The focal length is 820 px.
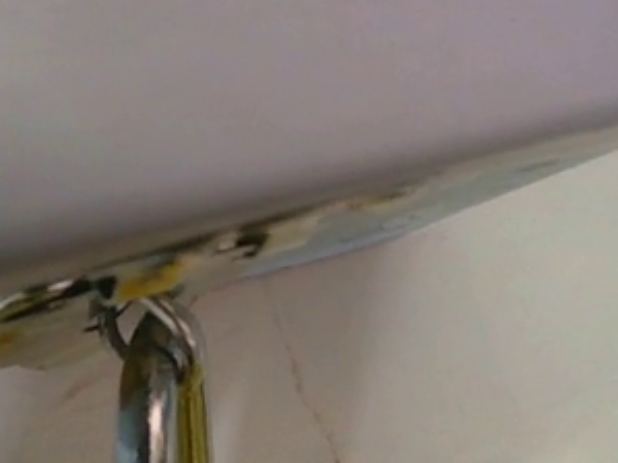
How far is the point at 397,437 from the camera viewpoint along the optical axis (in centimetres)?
13.0

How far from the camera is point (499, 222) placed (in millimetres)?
160

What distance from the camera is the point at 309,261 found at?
0.422 ft

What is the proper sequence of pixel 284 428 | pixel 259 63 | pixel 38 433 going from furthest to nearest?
pixel 284 428 > pixel 38 433 > pixel 259 63

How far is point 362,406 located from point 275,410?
0.054ft

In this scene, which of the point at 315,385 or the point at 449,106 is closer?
the point at 449,106

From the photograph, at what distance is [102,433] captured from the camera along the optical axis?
10.0cm

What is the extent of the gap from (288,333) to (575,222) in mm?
79

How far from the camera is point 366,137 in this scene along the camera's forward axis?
0.038 m

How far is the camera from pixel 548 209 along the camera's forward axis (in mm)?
171

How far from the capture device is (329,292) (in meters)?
0.130

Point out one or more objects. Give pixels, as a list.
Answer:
- tin [133,36]

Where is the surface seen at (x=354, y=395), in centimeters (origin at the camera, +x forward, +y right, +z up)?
(12.7, 0.7, -2.6)

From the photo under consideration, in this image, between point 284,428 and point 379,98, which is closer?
point 379,98

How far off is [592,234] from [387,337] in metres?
0.064

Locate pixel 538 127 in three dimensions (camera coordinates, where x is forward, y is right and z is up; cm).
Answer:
(4.5, 1.2, 0.5)

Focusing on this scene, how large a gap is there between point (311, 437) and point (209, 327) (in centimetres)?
2.3

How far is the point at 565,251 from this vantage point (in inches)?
6.71
